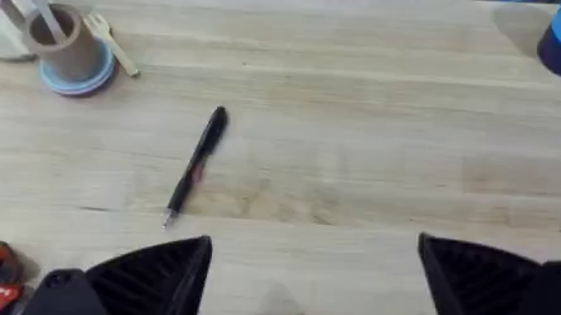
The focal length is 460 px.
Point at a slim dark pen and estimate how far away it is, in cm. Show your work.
Position in the image: (217, 123)
Edge pixels: (166, 226), (224, 110)
Span in the image = sqrt((224 - 166)^2 + (226 - 110)^2) = 130 px
Actual span: about 13.7 cm
Depth = focal length * actual span / span in the image = 460 * 13.7 / 130 = 48.5 cm
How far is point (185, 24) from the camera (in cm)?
56.0
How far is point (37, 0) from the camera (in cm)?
45.9
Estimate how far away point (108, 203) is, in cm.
46.1
